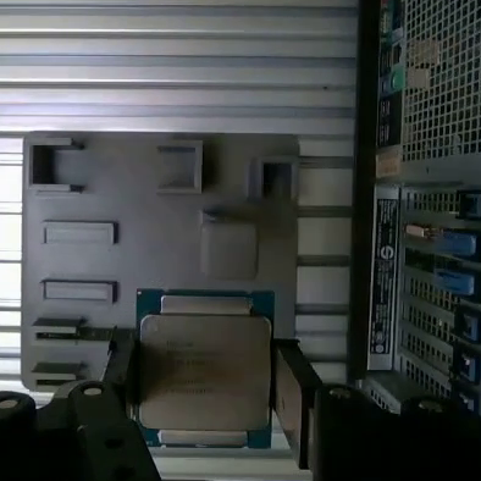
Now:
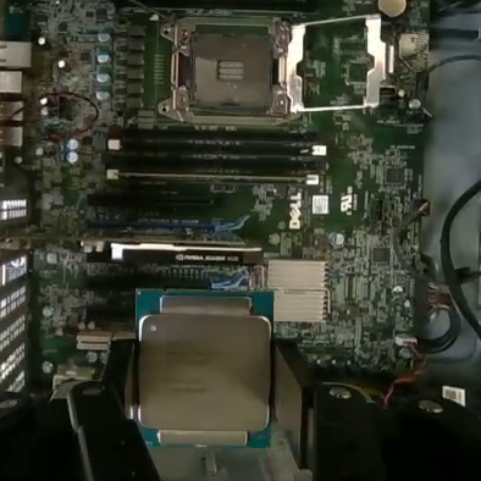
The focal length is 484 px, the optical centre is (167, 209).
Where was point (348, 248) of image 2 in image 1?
out of view
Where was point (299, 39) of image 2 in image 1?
out of view
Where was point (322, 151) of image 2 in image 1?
out of view
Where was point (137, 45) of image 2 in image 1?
out of view
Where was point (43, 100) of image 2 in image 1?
hidden
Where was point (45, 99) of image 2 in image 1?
hidden
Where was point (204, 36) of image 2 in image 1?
out of view
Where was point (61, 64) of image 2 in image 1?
hidden
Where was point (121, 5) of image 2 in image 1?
out of view
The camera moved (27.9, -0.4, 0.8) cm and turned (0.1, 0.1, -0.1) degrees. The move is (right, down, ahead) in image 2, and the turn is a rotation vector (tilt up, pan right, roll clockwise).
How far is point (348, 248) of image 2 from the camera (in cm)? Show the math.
Same point in image 1: out of view, so can't triangulate
Estimated depth ≈ 35.5 cm
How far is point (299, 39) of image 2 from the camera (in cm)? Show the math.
Same point in image 1: out of view, so can't triangulate
Estimated depth ≈ 33.8 cm
